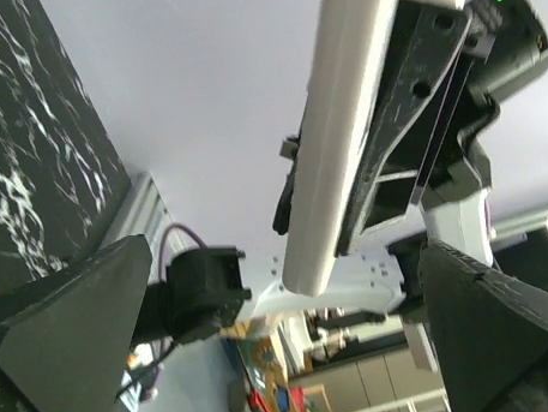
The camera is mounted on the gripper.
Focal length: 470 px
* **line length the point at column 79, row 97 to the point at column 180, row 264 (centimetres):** 28.0
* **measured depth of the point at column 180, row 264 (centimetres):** 49.0
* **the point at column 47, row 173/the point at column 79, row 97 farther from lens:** point at column 79, row 97
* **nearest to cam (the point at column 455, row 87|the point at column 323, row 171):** point at column 323, row 171
